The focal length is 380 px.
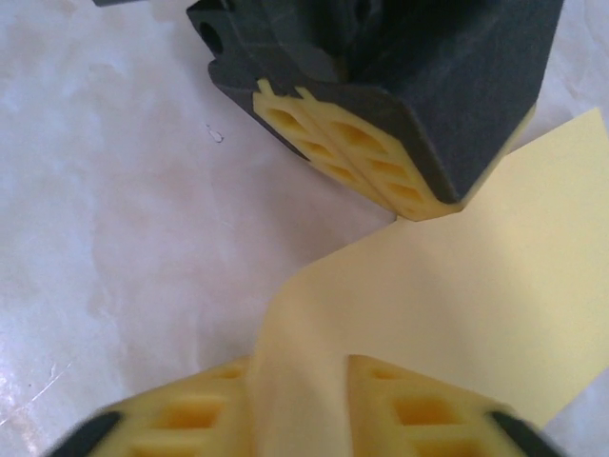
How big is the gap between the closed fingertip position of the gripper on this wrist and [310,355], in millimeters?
28

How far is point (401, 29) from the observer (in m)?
0.05

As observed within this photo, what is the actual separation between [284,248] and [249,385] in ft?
0.19

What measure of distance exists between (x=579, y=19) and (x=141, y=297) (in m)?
0.26

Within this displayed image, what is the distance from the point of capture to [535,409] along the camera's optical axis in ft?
0.46

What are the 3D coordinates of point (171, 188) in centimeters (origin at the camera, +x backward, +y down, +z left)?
(-12.1, -1.4, 4.3)

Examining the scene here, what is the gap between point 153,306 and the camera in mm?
112

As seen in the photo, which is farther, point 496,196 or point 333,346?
point 496,196

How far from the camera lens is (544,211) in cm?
16.4

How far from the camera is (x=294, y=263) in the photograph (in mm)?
127

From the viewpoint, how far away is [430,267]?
142mm

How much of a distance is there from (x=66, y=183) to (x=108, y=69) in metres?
0.04

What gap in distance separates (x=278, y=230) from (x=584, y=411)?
0.465 feet

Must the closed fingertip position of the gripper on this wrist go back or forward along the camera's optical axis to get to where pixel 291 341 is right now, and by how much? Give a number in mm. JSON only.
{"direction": "forward", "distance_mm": 27}

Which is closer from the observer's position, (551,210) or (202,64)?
(202,64)

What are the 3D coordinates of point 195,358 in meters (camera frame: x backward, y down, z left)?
(-0.112, 0.038, 0.033)

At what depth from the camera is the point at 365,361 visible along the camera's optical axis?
8.5 centimetres

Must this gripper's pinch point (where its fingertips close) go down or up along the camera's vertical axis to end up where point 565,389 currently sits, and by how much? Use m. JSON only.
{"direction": "down", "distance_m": 0.027}

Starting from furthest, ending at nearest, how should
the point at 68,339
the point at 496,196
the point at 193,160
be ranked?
the point at 496,196, the point at 193,160, the point at 68,339

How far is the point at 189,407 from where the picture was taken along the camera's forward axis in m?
0.07

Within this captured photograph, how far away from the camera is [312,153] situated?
3.74 inches

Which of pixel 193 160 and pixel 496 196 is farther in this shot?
pixel 496 196

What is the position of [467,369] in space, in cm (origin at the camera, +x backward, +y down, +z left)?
(-13.7, 5.1, -6.0)

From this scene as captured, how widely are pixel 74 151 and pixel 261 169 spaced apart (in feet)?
0.19

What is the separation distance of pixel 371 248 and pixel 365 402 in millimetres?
73

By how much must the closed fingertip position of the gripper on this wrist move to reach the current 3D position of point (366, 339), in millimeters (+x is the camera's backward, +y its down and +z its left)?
(-35, 1, -21)

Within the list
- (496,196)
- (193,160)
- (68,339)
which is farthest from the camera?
(496,196)
